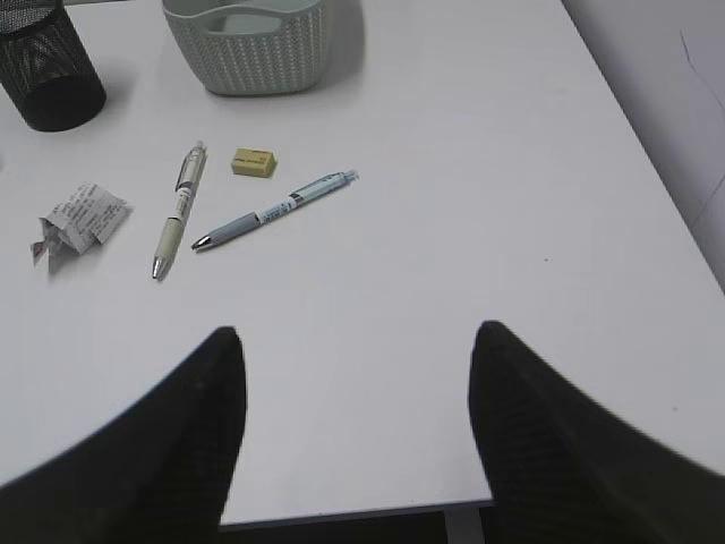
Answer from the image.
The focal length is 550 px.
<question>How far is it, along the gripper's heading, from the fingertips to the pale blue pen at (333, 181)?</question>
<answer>13.2 inches.</answer>
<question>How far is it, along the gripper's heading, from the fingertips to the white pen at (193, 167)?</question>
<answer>14.2 inches.</answer>
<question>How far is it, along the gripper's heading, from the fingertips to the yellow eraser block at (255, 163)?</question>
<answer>13.9 inches.</answer>
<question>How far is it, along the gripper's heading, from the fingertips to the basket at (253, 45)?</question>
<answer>16.2 inches.</answer>
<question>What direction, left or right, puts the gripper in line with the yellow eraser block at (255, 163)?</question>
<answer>Left.</answer>
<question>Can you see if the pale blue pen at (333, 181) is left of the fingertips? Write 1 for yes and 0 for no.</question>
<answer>1</answer>
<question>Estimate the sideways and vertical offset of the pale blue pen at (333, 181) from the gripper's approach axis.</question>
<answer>Left 0.6 inches, down 2.5 inches.</answer>
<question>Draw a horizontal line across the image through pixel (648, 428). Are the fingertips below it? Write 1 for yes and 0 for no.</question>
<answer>0.</answer>
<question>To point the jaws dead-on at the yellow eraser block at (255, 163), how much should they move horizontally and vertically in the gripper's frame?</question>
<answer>Left 3.1 inches, down 2.1 inches.</answer>
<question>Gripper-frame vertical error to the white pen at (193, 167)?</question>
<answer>Down 2.2 inches.</answer>
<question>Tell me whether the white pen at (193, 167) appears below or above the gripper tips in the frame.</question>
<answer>Above.</answer>
